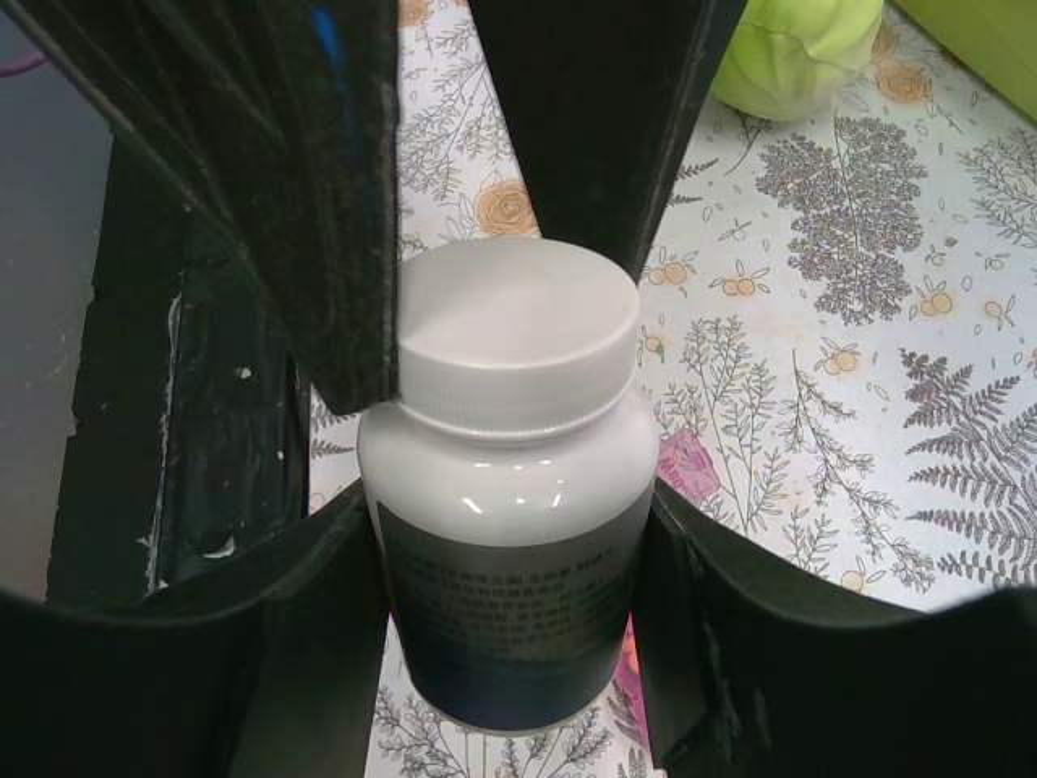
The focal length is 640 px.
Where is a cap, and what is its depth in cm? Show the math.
Location: (516, 336)
Edge pixels: (399, 337), (635, 337)
Span in pixels = 635 - 399 = 236 px
Actual span: about 3.2 cm
Depth = focal length * actual span / span in pixels = 640 * 3.2 / 236 = 8.7 cm
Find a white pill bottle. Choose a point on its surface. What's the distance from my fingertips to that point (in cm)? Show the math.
Where the fingertips would meet: pixel (513, 478), depth: about 14.9 cm
White pill bottle: pixel (509, 462), depth: about 8.8 cm
Forward = object depth - fingertip depth = 8.8 - 14.9 = -6.1 cm
Right of the fingertips: about 0.0 cm
Down from the fingertips: about -1.0 cm
Total distance = sqrt(forward^2 + right^2 + down^2) = sqrt((-6.1)^2 + 0.0^2 + (-1.0)^2) = 6.2 cm
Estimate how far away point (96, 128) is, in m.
0.406
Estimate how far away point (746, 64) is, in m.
0.308
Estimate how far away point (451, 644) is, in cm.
10.8
